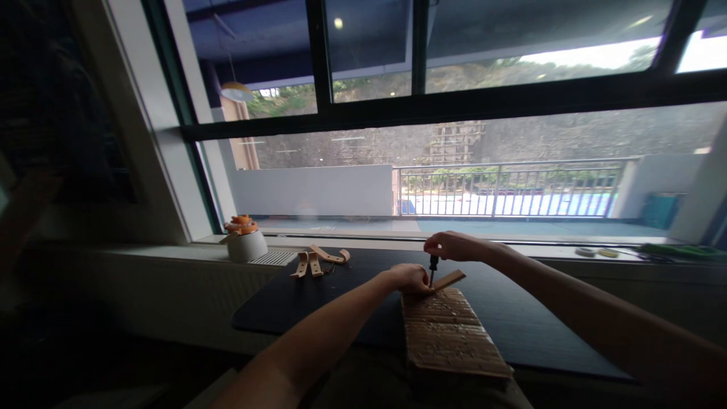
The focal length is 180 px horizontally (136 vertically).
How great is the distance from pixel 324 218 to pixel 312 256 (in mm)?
554

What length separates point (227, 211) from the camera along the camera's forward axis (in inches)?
40.18

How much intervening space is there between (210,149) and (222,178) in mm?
194

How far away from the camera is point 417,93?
2.018ft

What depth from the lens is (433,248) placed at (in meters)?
0.344

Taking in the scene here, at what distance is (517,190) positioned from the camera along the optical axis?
2.933 meters

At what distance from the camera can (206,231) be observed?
904 mm

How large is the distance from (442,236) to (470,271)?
285mm

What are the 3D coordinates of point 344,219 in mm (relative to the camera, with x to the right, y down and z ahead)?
(-121, 129, 1059)

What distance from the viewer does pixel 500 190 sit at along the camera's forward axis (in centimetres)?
290.9

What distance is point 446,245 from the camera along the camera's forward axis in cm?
30.9

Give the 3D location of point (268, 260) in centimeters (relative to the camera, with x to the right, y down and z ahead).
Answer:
(-34.5, 27.1, 63.4)

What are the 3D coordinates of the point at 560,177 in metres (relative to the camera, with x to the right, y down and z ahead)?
(3.236, -0.561, 2.921)

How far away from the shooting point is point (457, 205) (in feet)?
10.080

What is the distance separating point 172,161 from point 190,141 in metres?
0.143

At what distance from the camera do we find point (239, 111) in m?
3.320
